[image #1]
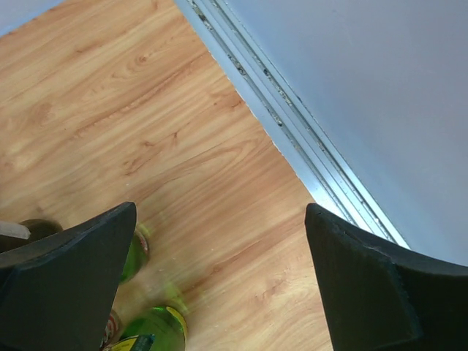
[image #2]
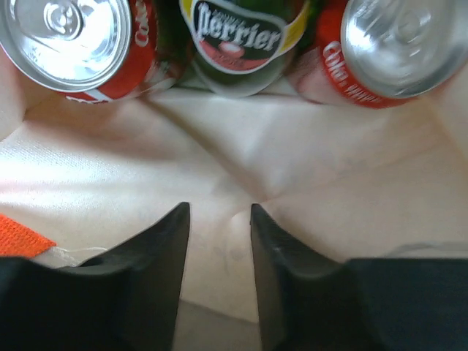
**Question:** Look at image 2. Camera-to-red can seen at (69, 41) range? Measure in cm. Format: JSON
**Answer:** {"estimate_cm": 11}

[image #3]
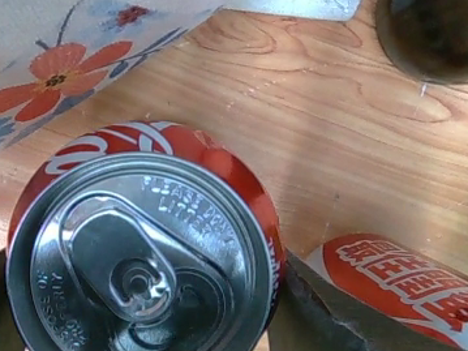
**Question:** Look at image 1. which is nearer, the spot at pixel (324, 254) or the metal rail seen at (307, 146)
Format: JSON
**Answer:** {"estimate": "spot at pixel (324, 254)"}

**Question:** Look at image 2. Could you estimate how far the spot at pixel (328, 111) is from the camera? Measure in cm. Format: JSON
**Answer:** {"estimate_cm": 23}

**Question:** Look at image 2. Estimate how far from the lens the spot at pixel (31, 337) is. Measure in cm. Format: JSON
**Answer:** {"estimate_cm": 4}

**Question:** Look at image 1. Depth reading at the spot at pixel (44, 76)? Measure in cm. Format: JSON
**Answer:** {"estimate_cm": 40}

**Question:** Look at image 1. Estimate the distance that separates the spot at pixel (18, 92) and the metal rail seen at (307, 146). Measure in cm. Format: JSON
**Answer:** {"estimate_cm": 41}

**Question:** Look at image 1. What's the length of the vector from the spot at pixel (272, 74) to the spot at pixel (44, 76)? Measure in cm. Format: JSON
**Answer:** {"estimate_cm": 32}

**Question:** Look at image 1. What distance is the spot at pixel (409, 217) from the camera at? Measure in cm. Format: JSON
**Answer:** {"estimate_cm": 34}

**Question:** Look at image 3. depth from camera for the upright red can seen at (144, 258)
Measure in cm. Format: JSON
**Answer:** {"estimate_cm": 10}

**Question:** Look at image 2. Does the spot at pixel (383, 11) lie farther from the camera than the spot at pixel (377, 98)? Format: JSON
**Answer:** {"estimate": false}

